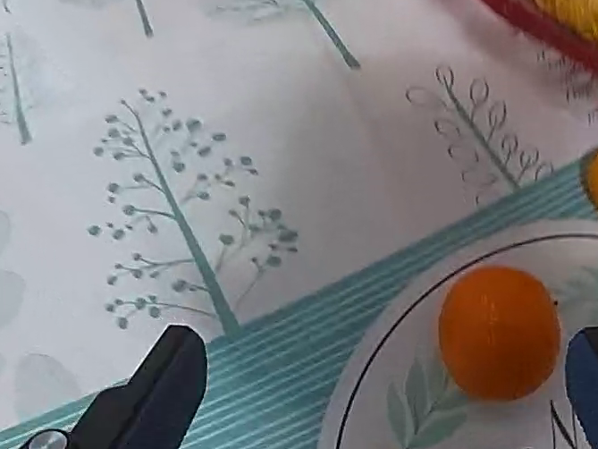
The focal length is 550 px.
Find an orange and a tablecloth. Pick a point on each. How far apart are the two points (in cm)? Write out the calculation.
Orange: at (501, 331), depth ≈ 16.2 cm
Tablecloth: at (25, 121), depth ≈ 24.2 cm
Gap across the image ≈ 23.5 cm
Depth gap = 24.2 − 16.2 = 8.0 cm
Total distance = √(gap across the image² + depth gap²) = √(23.5² + 8.0²) = 24.8 cm
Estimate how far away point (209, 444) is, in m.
0.18
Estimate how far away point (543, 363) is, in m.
0.16
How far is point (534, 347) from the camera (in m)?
0.16
